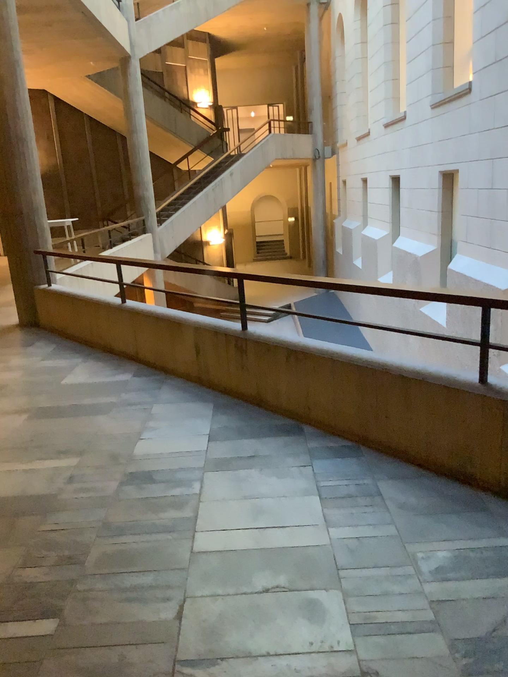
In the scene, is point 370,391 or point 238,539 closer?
point 238,539

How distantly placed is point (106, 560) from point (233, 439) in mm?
1239

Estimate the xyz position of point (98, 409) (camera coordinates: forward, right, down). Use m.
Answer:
(4.04, -1.11, 0.57)

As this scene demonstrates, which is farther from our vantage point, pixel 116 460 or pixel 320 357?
pixel 320 357

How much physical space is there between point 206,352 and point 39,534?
81.3 inches

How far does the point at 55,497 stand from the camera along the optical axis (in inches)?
115

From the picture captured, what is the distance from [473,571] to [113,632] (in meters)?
1.37

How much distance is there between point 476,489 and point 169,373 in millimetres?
2762

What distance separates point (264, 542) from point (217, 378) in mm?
2003

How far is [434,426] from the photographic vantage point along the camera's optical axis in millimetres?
2932

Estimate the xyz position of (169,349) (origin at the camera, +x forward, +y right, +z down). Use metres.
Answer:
(4.78, -0.71, 0.15)

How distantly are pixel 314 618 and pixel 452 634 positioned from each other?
0.46 metres

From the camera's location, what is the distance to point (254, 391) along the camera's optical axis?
402 centimetres

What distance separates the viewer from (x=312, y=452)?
3.24 m

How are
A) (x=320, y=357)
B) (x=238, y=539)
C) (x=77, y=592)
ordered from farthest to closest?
(x=320, y=357) → (x=238, y=539) → (x=77, y=592)

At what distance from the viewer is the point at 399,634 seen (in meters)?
1.90

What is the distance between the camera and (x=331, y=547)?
7.75 ft

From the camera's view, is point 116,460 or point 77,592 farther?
point 116,460

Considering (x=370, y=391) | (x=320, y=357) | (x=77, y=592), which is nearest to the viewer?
(x=77, y=592)

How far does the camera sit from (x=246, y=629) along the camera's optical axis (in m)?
1.97

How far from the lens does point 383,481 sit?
9.39ft

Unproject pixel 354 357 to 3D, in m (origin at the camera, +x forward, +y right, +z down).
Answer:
(3.29, 0.60, 0.15)

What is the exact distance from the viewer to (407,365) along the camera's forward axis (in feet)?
10.1
